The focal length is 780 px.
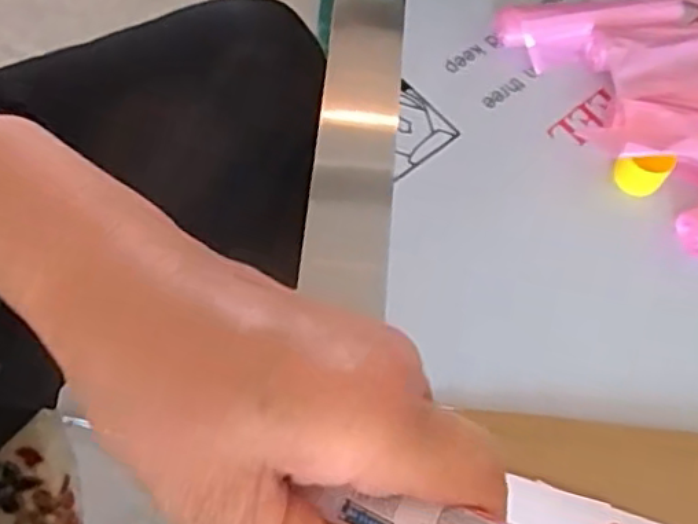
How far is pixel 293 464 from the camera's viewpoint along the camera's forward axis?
0.177 meters

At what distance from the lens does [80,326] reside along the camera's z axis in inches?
7.39

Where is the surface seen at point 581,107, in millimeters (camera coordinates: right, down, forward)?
(153, -102, 508)

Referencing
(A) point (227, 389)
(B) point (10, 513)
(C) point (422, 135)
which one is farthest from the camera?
(C) point (422, 135)

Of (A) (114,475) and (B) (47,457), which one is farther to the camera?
(A) (114,475)

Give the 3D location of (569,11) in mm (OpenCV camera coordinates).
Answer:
(148, -168, 512)

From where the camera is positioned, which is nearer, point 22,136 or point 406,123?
point 22,136

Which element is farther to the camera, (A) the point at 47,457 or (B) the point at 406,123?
(B) the point at 406,123

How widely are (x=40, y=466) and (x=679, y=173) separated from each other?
0.419 metres

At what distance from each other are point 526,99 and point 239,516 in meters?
0.393

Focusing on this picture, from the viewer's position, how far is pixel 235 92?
21.11 inches

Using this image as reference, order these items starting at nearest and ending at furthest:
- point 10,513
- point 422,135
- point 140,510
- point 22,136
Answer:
1. point 22,136
2. point 10,513
3. point 422,135
4. point 140,510

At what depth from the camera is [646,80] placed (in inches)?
19.31

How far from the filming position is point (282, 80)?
53.2 centimetres

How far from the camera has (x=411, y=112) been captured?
49.9 cm

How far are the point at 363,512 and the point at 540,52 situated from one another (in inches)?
15.73

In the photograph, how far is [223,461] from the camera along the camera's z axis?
0.575 ft

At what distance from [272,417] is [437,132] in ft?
1.153

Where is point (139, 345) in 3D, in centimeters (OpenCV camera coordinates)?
(-4.9, 1.9, 18.3)

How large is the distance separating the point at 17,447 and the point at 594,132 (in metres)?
0.383

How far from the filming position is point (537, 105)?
19.85 inches

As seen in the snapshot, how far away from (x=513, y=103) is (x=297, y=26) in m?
0.152

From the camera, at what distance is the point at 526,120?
50.1cm
